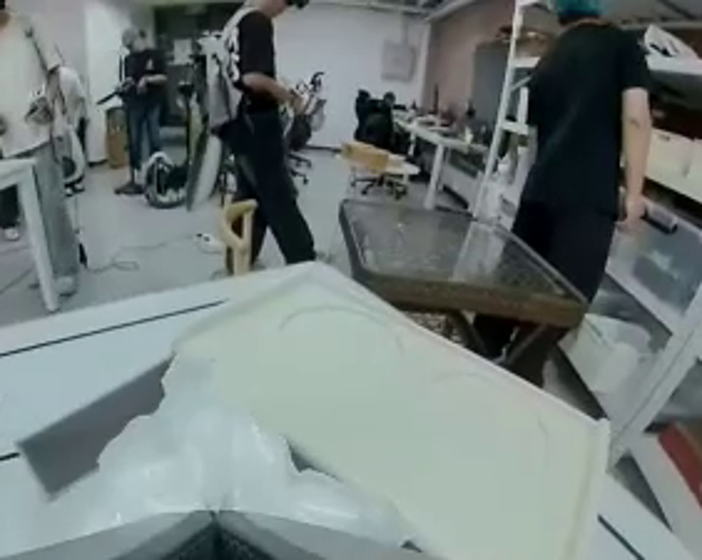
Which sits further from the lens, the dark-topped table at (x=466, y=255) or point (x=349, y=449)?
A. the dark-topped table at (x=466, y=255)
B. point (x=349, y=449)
A. the dark-topped table at (x=466, y=255)
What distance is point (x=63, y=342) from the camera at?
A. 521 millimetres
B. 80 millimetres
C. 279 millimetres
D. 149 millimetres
C. 279 millimetres
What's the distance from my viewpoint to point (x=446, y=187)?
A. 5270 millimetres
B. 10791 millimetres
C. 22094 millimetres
A. 5270 millimetres
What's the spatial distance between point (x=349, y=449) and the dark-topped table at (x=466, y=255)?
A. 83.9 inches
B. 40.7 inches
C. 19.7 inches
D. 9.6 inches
B. 40.7 inches
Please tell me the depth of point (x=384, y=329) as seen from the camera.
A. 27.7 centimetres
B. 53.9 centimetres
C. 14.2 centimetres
A. 27.7 centimetres
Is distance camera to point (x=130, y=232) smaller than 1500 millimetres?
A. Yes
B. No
B. No
